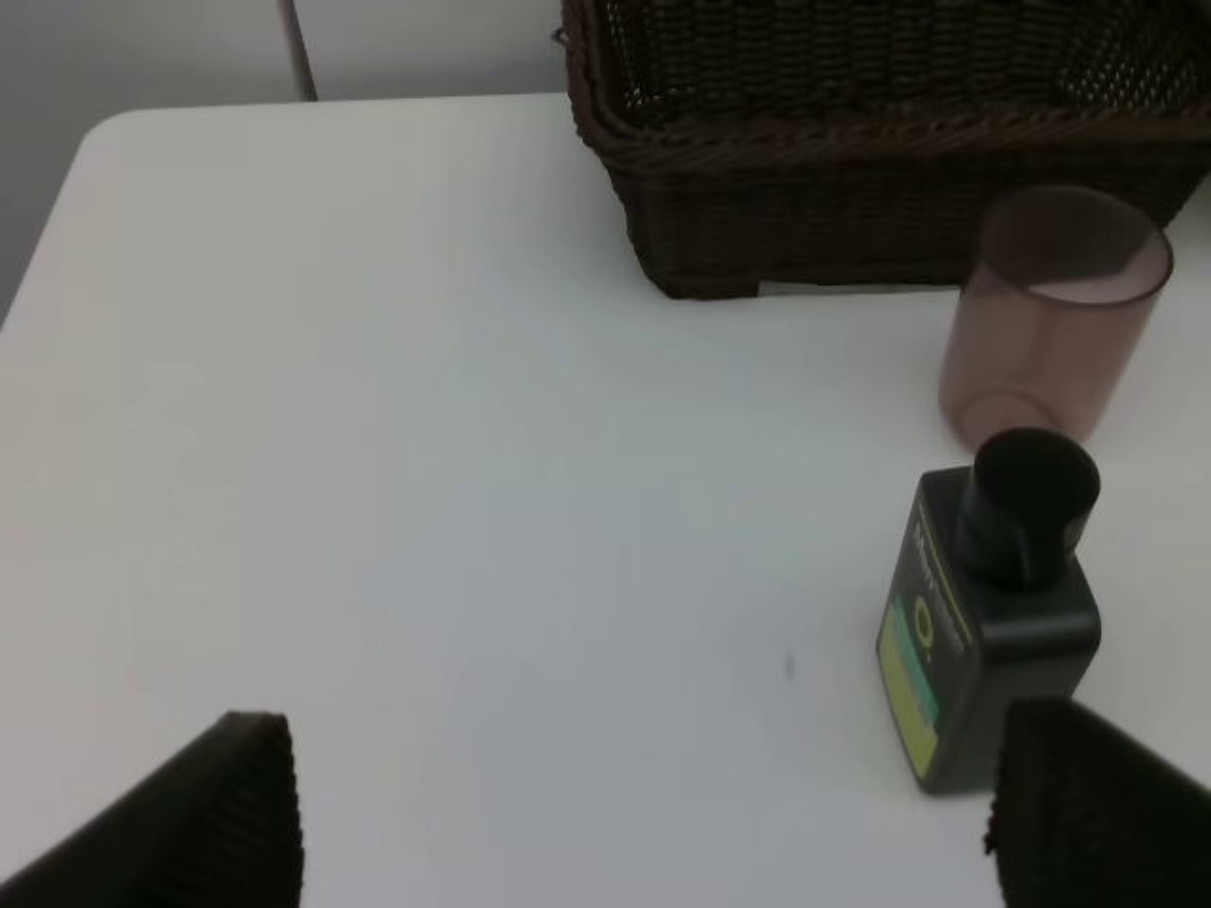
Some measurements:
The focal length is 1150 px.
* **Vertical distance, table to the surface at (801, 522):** 0.000 metres
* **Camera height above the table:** 0.371 metres
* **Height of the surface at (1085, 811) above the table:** 0.276 metres
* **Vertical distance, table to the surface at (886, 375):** 0.000 metres
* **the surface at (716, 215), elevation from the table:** 0.059 metres
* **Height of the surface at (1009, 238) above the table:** 0.084 metres
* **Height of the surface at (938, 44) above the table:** 0.034 metres
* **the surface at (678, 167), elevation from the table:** 0.092 metres
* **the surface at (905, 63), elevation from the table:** 0.026 metres
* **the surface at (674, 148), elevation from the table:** 0.098 metres
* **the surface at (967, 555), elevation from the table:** 0.106 metres
